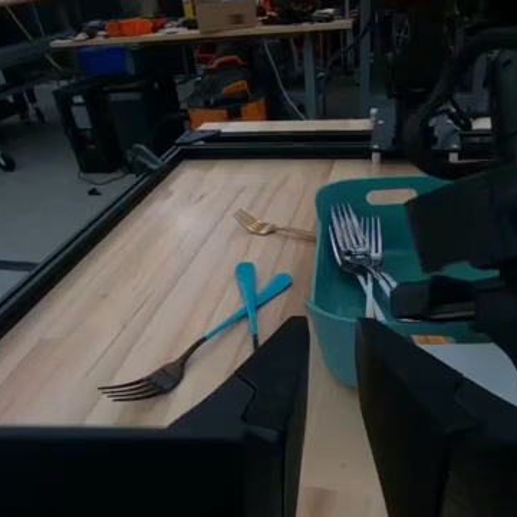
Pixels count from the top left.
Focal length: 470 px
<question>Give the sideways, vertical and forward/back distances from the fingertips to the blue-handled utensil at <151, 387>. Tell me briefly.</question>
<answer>Should be 0.121 m left, 0.155 m down and 0.204 m forward.</answer>
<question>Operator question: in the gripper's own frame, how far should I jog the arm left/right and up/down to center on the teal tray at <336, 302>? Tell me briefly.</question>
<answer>Shift 0.025 m right and 0.118 m down.</answer>
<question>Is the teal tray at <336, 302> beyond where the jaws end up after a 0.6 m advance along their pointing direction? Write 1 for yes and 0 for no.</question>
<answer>0</answer>
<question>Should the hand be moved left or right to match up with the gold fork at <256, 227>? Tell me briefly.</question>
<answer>Left for the gold fork at <256, 227>.</answer>
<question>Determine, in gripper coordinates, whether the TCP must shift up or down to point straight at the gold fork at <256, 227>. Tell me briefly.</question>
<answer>It's down.</answer>
